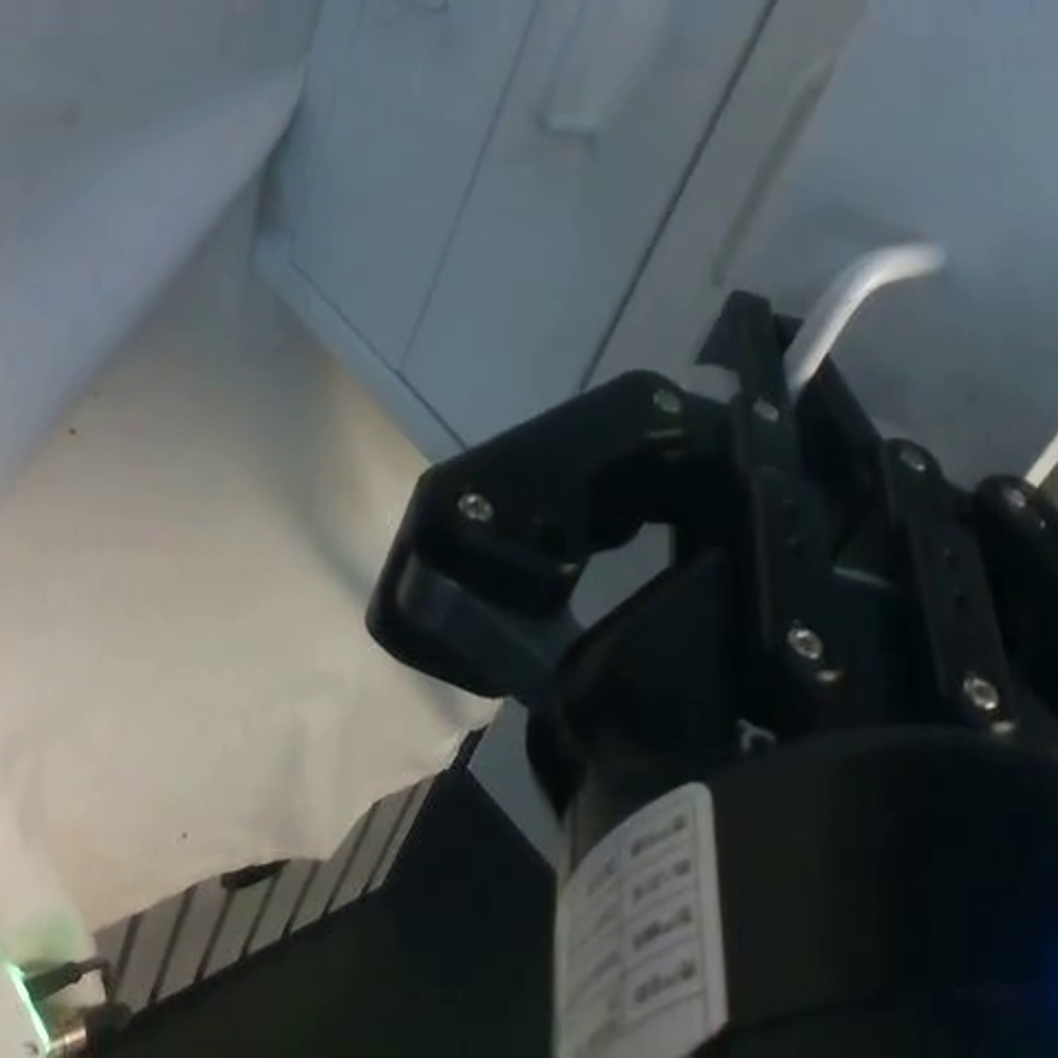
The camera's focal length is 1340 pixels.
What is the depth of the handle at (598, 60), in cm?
40.2
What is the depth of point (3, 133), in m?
0.437
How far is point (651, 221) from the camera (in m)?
0.399
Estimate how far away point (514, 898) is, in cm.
115.1
